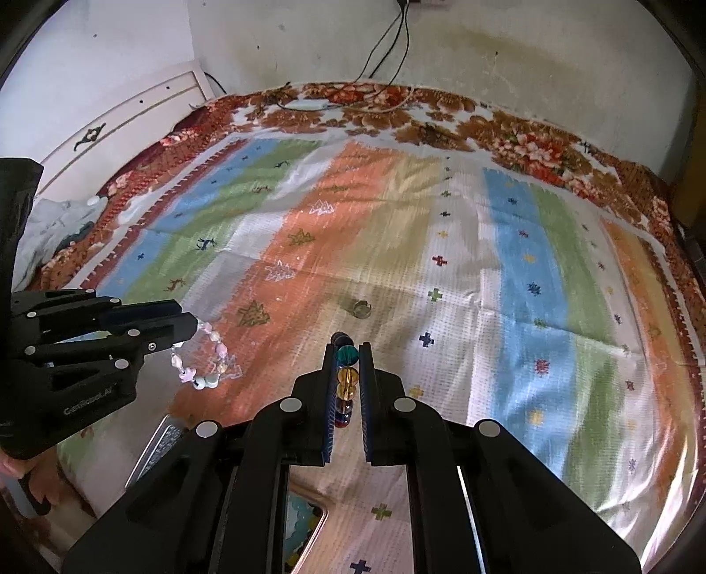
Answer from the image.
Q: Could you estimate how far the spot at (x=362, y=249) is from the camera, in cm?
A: 34.8 cm
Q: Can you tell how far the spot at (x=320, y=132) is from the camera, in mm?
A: 619 mm
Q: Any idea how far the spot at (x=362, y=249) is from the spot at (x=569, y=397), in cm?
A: 31.8 cm
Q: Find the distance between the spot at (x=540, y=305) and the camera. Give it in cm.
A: 28.5 cm
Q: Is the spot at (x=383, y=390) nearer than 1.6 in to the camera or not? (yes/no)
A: No
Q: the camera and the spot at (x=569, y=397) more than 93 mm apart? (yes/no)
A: Yes
